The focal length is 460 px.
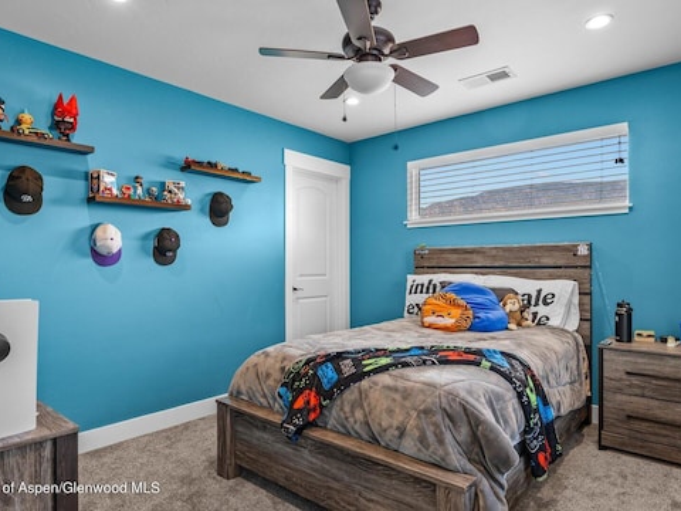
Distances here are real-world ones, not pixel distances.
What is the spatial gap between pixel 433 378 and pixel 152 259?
2.31m

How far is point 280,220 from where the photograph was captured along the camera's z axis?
14.0 feet

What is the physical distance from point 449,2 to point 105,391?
313 cm

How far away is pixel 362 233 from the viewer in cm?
488

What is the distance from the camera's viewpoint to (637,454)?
2680 millimetres

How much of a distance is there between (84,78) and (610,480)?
3.90 metres

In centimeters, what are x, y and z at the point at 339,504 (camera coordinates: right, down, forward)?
(0, 110, 202)

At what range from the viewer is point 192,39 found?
2.77 metres

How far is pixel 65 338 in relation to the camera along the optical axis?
9.48ft

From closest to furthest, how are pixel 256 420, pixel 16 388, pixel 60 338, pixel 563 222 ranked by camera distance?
pixel 16 388, pixel 256 420, pixel 60 338, pixel 563 222

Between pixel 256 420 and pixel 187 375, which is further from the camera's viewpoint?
pixel 187 375

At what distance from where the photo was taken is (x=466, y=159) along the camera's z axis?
162 inches

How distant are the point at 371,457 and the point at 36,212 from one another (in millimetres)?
2400

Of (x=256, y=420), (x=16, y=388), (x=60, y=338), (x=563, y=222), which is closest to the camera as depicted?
(x=16, y=388)

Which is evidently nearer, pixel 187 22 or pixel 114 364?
pixel 187 22

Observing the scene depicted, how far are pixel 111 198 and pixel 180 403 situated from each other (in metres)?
1.60

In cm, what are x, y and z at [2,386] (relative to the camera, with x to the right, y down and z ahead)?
(-75, 29, 104)

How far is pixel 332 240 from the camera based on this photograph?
487cm

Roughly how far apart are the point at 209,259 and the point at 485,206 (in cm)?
240

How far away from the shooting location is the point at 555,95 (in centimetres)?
358

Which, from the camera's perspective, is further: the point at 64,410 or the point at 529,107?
the point at 529,107

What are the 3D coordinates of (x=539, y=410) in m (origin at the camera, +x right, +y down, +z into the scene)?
(0.94, 0.73, 2.15)

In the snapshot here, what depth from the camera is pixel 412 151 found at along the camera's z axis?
4.50 m
